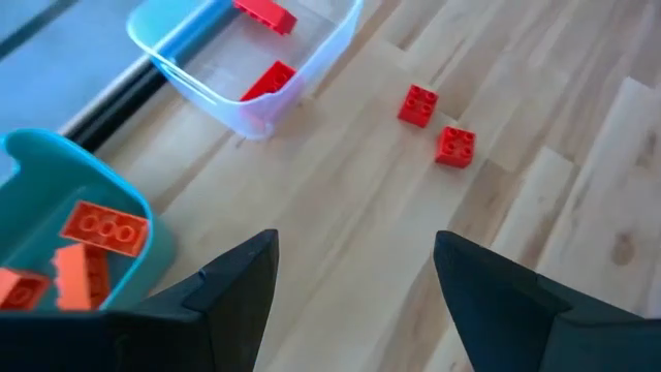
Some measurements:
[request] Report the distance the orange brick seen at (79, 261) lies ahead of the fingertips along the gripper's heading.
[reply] 12.9 centimetres
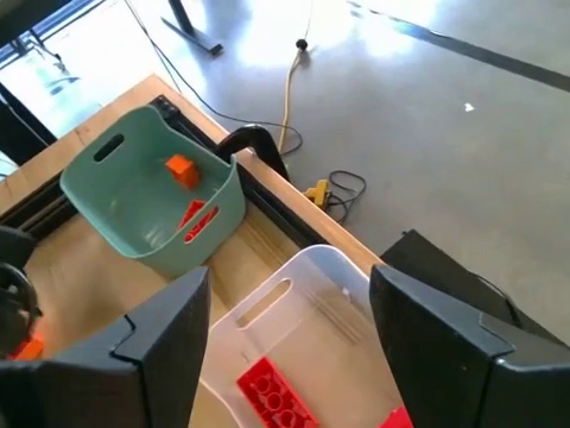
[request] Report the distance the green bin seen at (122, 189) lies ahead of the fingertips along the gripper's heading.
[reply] 38.3 centimetres
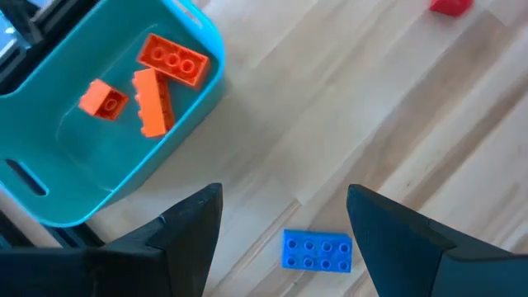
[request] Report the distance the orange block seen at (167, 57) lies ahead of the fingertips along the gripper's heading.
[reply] 18.7 centimetres
